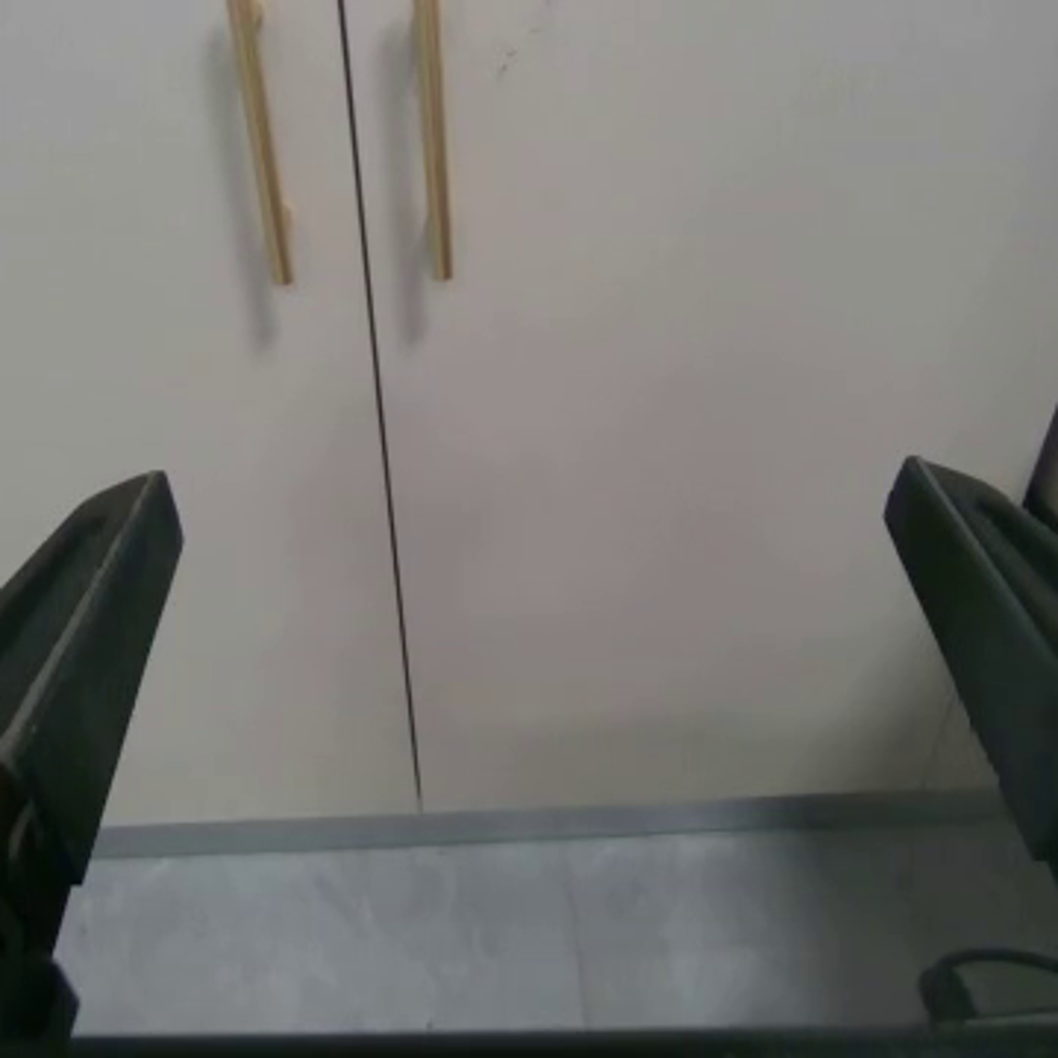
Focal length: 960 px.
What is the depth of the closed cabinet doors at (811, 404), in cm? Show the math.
Physical size ≈ 39.3 cm
Opposite edges: (386, 404), (1053, 404)
Size in pixels = 1053 - 386 = 667 px
Depth = focal length * physical size / size in pixels = 960 * 39.3 / 667 = 56.6 cm
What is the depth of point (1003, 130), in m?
0.463
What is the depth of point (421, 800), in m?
0.754
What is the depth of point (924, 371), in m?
0.544
